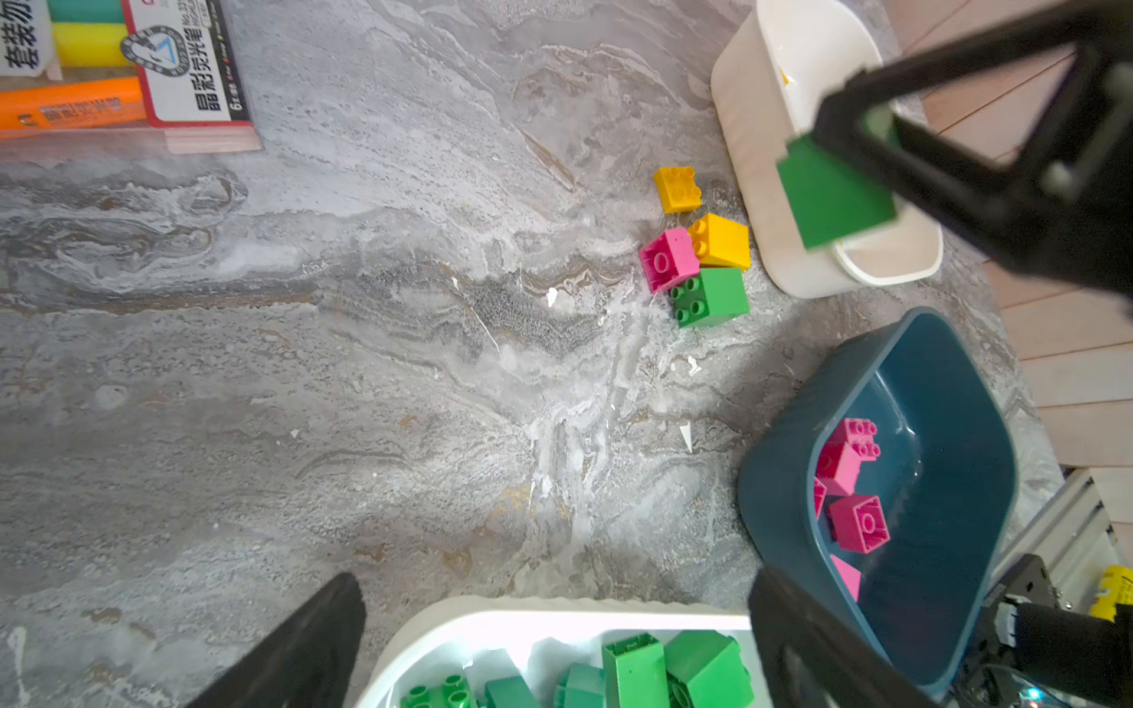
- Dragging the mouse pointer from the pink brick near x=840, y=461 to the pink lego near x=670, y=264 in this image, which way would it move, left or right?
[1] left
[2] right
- 1
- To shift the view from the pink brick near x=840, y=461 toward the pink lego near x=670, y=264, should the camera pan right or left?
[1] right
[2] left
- 2
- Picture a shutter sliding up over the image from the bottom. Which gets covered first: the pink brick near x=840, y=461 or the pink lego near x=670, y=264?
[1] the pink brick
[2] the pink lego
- 1
